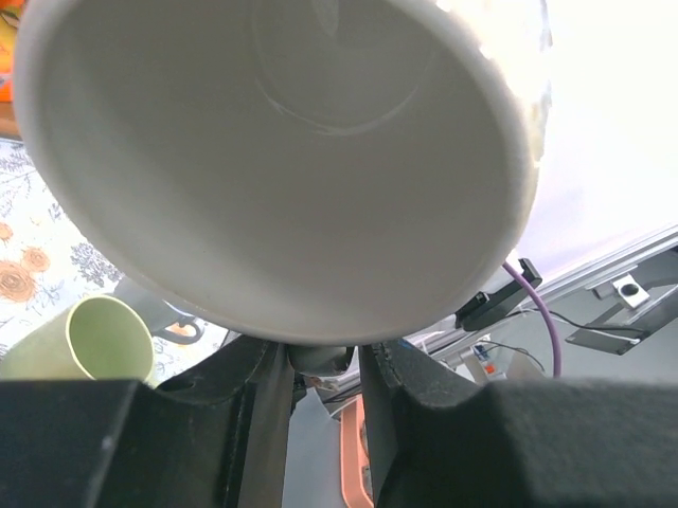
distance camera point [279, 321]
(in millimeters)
98

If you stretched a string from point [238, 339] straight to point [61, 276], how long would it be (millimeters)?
428

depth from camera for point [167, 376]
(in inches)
20.0

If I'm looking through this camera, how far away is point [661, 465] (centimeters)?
3.0

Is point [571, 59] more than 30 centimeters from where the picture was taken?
Yes

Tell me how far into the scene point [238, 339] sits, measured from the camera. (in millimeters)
103

